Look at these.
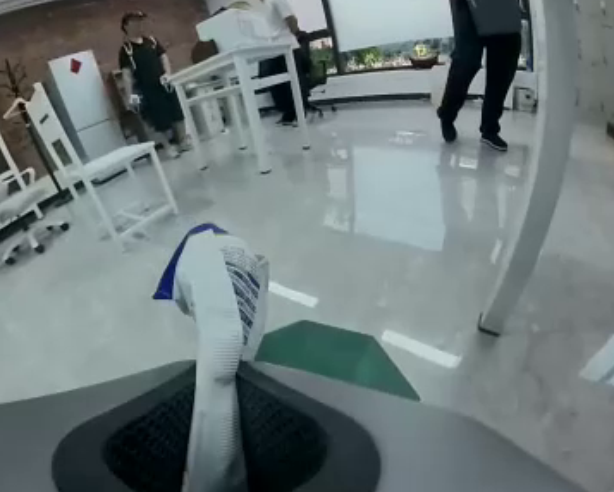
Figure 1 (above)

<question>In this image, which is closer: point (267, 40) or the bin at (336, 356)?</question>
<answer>Checking point (267, 40) against the bin at (336, 356), the one with less depth is the bin at (336, 356).</answer>
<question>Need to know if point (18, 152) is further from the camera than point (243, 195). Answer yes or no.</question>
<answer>Yes.</answer>
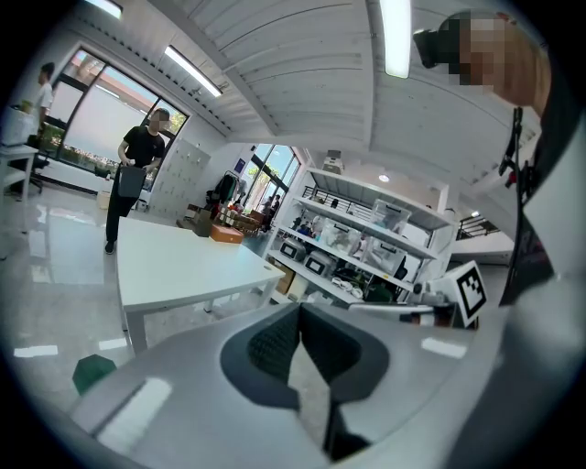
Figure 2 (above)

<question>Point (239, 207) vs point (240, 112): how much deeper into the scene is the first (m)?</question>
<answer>Along the viewing axis, point (239, 207) lies beyond point (240, 112) by 1.73 m.</answer>
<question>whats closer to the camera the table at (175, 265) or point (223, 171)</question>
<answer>The table at (175, 265) and point (223, 171) differ in depth, and the closer of them is the table at (175, 265).</answer>
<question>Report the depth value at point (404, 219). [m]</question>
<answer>The estimated depth of point (404, 219) from the camera is 1.22 m.</answer>
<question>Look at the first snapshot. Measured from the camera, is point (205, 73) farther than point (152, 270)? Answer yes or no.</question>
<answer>Yes.</answer>
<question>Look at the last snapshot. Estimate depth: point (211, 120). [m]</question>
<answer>Looking through the camera, point (211, 120) is about 2.65 m away.</answer>
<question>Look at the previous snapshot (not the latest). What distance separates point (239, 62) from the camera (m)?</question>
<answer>Point (239, 62) appears at a camera distance of 1.23 m.</answer>
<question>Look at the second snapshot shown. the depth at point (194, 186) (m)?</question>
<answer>Point (194, 186) sits 2.86 m from the camera.</answer>
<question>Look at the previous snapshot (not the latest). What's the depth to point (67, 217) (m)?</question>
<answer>The distance between the lens and point (67, 217) is 1.62 m.</answer>
